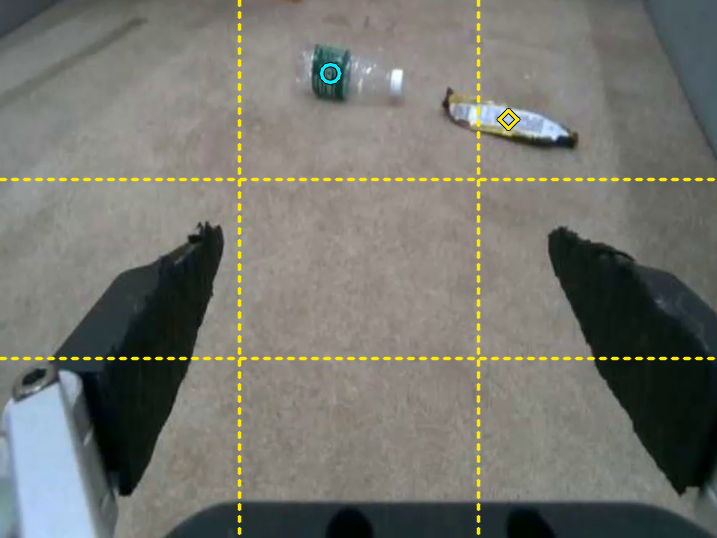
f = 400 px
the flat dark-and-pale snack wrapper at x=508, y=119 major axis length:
19.9 centimeters
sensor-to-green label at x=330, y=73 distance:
64.3 centimeters
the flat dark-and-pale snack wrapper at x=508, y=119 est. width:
4.9 centimeters
